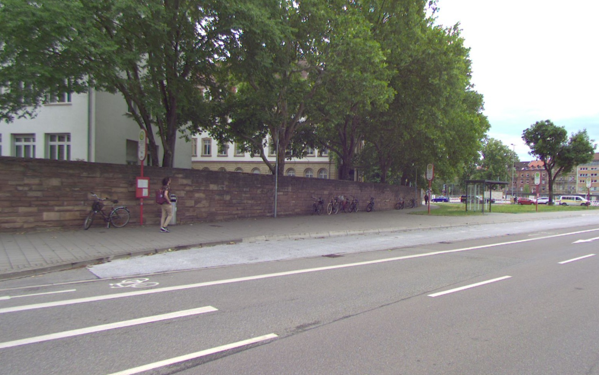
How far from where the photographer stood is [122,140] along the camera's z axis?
24069 millimetres

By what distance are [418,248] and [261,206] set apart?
978 centimetres

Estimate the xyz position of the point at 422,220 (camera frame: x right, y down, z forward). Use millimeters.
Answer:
(6770, 1768, 21881)

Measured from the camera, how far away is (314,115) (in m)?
20.0

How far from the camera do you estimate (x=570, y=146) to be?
50.0 meters

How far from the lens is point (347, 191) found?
28312 millimetres

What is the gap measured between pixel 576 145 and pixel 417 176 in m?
21.8

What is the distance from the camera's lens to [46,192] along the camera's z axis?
43.3ft

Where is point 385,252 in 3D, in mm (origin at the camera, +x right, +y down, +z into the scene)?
(2554, 1857, 11850)

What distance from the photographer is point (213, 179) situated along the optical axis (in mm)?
18269

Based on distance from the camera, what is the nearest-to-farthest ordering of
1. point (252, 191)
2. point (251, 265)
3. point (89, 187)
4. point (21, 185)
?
point (251, 265), point (21, 185), point (89, 187), point (252, 191)

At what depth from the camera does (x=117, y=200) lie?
1482cm

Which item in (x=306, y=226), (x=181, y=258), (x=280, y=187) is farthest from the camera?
(x=280, y=187)

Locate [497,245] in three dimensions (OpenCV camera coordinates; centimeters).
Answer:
(682, 194, 1370)

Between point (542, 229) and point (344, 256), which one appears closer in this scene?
point (344, 256)

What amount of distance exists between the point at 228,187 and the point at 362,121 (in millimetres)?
17530

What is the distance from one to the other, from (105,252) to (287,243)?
18.1ft

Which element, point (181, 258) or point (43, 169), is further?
point (43, 169)

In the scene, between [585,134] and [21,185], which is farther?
[585,134]

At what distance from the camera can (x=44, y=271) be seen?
7990 millimetres

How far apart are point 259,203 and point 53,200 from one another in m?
9.44

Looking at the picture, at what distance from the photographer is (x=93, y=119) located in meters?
21.9

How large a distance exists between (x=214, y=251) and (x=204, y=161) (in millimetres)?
56829
